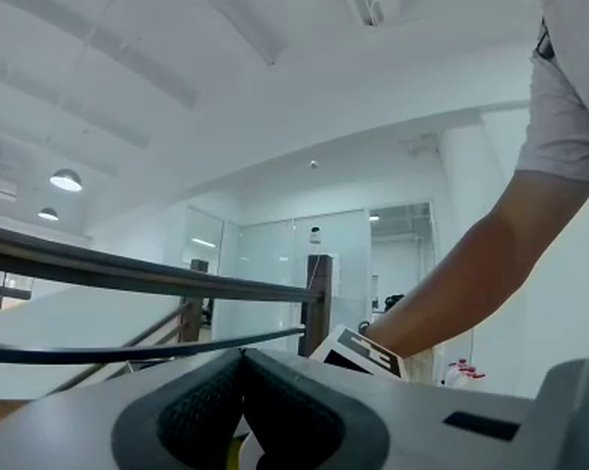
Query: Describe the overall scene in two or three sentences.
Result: A wide-angle view looks up from a pale surface into a bright white interior with glass panels and ceiling lights. A person's bare arm reaches in from the right near a white card with a black pattern. Dark gripper fingers fill the bottom of the view, and dark rails and posts stand on the left and in the middle.
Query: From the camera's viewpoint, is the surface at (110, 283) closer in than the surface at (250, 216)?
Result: Yes
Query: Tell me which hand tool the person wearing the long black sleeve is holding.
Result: The person's sleeve is short and light-coloured, not long and black, and no hand tool can be seen.
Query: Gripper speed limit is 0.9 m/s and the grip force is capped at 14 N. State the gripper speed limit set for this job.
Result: 0.9 m/s
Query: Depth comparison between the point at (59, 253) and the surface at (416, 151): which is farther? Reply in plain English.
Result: The surface at (416, 151), it's more distant.
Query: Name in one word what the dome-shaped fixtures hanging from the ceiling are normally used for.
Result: Lighting
